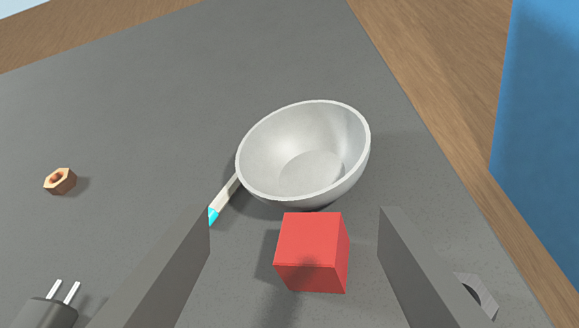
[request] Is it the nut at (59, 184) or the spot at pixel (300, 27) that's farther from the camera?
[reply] The spot at pixel (300, 27)
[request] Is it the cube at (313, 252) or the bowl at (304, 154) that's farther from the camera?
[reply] The bowl
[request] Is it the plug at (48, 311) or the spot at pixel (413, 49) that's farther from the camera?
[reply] The spot at pixel (413, 49)
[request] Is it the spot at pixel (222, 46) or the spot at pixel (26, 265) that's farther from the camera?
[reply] The spot at pixel (222, 46)
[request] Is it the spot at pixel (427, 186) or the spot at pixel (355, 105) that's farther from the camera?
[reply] The spot at pixel (355, 105)
